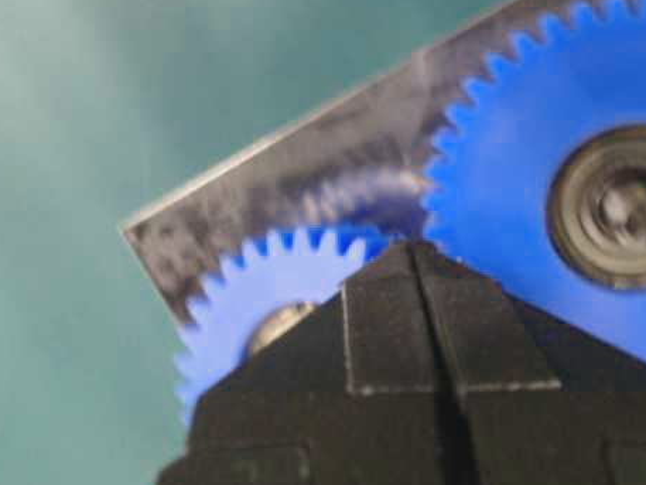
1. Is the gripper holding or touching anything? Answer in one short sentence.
The gripper's jaws look closed in front of the blue gears, but it isn't clear whether they are holding or touching anything.
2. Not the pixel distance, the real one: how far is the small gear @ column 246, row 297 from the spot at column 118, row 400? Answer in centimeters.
9.9
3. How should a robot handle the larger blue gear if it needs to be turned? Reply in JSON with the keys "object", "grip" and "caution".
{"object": "larger blue gear", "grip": "push gently on the teeth to rotate it about its center", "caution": "avoid squeezing hard or jamming the fingers between the gears"}
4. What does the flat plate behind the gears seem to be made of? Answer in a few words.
Shiny metal
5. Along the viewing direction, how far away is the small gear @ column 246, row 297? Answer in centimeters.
19.3
